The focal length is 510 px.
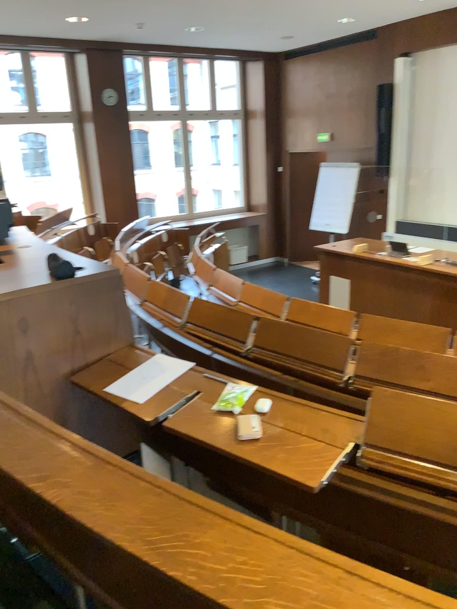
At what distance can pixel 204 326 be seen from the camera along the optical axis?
9.73ft

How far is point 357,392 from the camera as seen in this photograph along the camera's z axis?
7.63ft

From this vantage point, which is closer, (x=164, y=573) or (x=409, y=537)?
(x=164, y=573)

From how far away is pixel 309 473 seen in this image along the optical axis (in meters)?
1.35

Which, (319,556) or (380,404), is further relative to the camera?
(380,404)

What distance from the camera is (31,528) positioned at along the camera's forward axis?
61.9 inches

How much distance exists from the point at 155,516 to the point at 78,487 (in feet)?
0.58

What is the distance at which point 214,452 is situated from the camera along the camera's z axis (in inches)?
61.3

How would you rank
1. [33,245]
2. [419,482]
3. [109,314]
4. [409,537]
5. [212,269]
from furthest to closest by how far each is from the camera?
[212,269], [33,245], [109,314], [409,537], [419,482]

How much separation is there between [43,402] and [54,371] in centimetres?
13

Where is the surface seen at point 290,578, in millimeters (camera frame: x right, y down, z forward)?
(88, 394, 712)

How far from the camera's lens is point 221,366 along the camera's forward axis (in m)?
3.06

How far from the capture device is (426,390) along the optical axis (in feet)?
6.41

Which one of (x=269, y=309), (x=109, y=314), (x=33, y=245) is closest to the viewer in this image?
(x=109, y=314)

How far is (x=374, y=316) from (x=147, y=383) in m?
1.77

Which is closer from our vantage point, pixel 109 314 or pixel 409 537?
pixel 409 537

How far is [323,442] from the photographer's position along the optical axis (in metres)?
1.47

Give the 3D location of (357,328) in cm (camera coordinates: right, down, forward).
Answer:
(77, 18, 300)

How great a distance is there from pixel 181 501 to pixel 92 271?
1494 mm

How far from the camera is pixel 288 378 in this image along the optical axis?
2.63 metres

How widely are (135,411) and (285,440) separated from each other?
56 cm

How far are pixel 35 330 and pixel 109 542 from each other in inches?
41.1

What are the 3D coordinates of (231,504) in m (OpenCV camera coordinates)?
(0.01, 0.88, 2.15)
